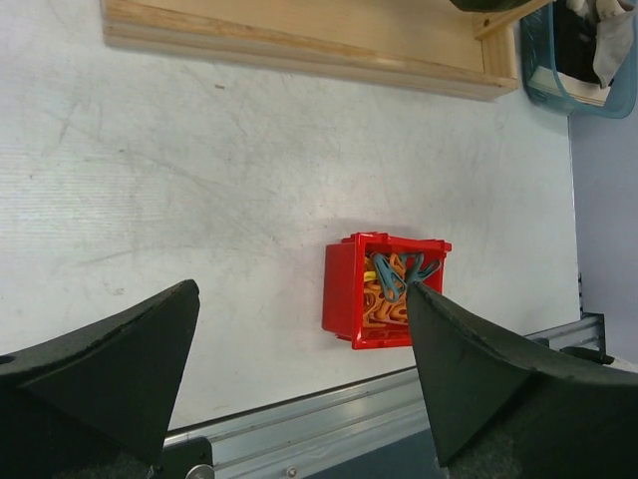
Would you say the surface at (92, 320) is behind the surface at (350, 349), depth-wise, from the camera's view? Answer: No.
Tell me which of the surface at (634, 157) and the surface at (260, 174) is more distant from the lens. Use a full sentence. Answer: Between the surface at (634, 157) and the surface at (260, 174), the more distant from the lens is the surface at (634, 157).
how far apart the surface at (263, 297) and the surface at (92, 320)
No need to be exact. Use a full sentence. Answer: The direct distance between the surface at (263, 297) and the surface at (92, 320) works out to 7 in.
Could you estimate how far the surface at (263, 297) is from the camera? No need to be exact. Use a full sentence. Answer: The estimated depth of the surface at (263, 297) from the camera is 17 in.
